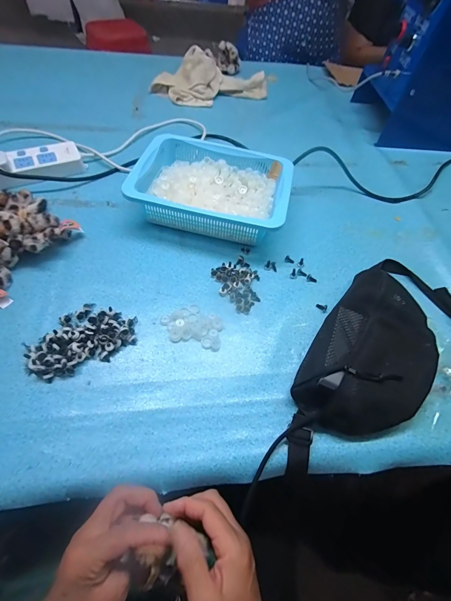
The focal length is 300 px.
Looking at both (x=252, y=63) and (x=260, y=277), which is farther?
(x=252, y=63)

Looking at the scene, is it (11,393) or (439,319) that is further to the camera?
(439,319)

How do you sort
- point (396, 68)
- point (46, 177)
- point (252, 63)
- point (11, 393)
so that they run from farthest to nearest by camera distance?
point (252, 63) > point (396, 68) > point (46, 177) > point (11, 393)

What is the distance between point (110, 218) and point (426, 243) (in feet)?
2.013

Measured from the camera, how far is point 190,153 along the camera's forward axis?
658mm

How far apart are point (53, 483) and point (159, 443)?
11.9 cm

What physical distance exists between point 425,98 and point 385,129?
0.092 m

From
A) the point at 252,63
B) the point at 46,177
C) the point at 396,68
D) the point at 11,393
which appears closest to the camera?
the point at 11,393

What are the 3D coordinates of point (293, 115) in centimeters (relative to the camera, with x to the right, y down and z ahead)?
(19.1, -52.0, 83.3)

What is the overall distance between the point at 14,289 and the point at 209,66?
778mm

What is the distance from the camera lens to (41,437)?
1.160ft

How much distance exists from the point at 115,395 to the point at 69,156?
1.675ft

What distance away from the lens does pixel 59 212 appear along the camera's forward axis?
0.551m

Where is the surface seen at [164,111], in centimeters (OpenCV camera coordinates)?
(-16.4, -51.0, 80.2)

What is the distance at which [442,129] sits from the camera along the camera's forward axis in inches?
28.59

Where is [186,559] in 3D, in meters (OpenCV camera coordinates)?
(-0.034, 0.224, 0.257)

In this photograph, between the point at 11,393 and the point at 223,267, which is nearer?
the point at 11,393

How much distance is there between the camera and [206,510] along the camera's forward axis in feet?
0.942

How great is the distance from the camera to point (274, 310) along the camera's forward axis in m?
0.481

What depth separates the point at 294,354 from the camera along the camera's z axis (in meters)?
0.443

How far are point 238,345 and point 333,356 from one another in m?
0.135

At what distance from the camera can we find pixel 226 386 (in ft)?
1.338

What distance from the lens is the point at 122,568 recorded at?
0.876 ft
